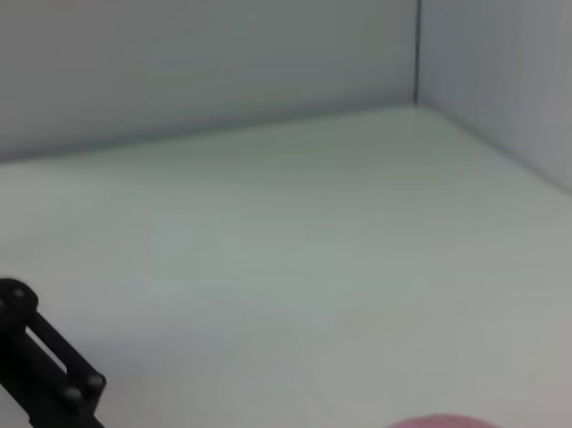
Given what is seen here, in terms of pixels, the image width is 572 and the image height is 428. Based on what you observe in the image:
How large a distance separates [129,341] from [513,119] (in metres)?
0.362

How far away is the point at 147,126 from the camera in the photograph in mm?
767

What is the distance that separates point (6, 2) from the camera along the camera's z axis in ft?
2.254

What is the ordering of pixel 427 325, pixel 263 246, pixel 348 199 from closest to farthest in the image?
1. pixel 427 325
2. pixel 263 246
3. pixel 348 199

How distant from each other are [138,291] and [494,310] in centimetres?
20.7

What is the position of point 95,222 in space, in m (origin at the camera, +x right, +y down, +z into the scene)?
(-0.134, 0.006, 0.627)

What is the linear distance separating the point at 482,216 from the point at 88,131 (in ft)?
1.103

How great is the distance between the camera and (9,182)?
2.278 feet

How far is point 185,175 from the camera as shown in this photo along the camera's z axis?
699 mm

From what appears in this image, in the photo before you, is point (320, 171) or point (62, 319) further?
point (320, 171)

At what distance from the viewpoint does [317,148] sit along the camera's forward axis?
0.746m

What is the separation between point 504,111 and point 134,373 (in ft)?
1.261

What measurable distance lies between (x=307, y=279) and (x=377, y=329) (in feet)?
0.223

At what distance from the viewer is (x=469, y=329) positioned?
49.6 centimetres

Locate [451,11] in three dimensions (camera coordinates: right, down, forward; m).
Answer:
(0.139, -0.171, 0.753)

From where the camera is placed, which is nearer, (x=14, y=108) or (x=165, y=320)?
(x=165, y=320)

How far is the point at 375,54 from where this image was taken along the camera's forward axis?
80.6 centimetres

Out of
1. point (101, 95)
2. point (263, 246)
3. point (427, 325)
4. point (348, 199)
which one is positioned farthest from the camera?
point (101, 95)

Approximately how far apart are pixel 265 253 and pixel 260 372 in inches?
5.04

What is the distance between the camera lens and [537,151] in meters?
0.676

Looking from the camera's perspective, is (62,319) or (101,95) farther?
(101,95)

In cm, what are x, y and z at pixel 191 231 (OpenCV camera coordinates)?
(-6.4, 1.2, 60.9)

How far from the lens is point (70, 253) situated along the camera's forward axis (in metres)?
0.585
